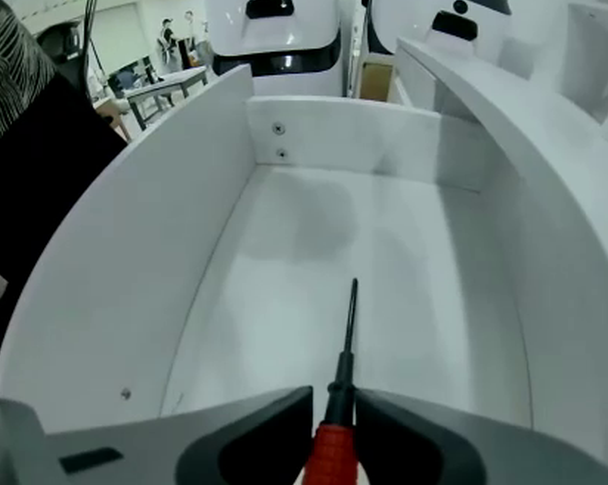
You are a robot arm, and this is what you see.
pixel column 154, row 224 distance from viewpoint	0.142m
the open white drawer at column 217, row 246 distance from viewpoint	0.214m
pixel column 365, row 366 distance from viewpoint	0.137m
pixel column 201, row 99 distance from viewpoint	0.168m
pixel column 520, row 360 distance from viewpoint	0.115m
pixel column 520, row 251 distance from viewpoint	0.153m
